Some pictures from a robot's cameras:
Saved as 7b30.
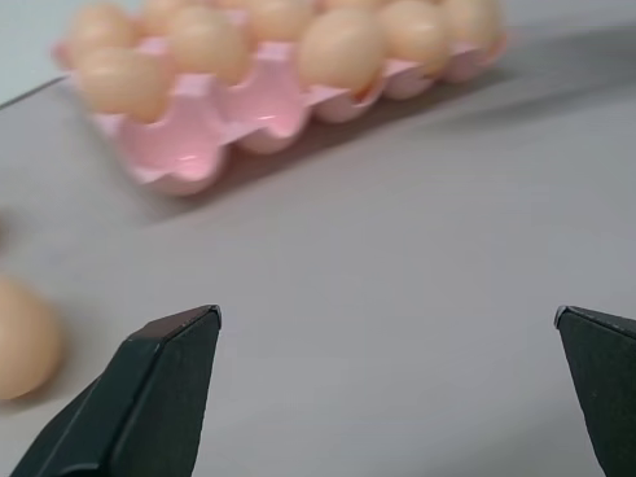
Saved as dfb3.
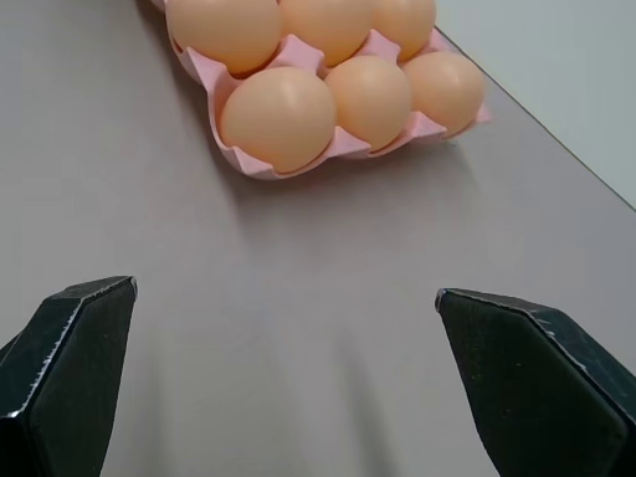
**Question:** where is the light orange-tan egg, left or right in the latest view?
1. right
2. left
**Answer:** 1

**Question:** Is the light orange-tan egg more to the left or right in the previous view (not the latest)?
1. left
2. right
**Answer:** 1

